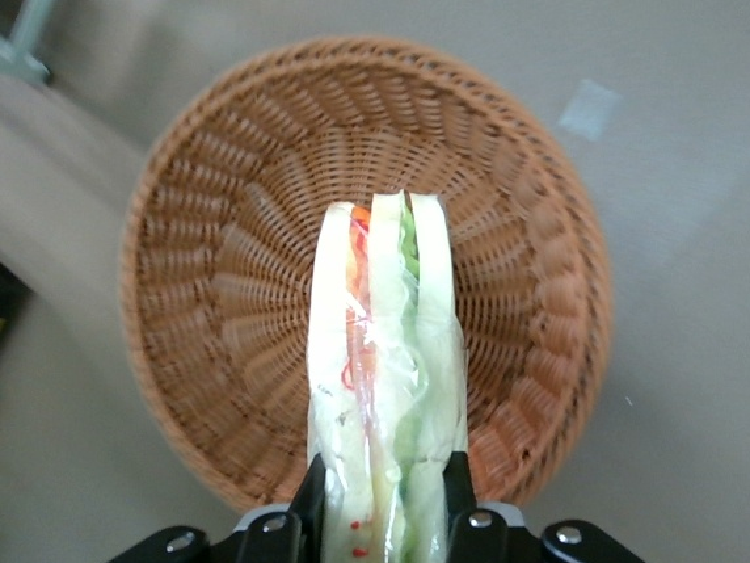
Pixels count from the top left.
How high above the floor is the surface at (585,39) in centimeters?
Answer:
about 0.0 centimeters
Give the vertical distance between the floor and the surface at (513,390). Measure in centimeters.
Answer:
about 1.7 centimeters
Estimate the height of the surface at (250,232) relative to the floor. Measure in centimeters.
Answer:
about 1.6 centimeters
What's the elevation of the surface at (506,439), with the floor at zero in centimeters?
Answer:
about 3.4 centimeters
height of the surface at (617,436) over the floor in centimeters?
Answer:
about 0.0 centimeters
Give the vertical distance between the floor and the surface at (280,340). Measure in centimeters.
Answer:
about 1.5 centimeters
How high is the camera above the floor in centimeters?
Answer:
about 32.5 centimeters
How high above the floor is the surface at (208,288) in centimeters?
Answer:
about 1.7 centimeters
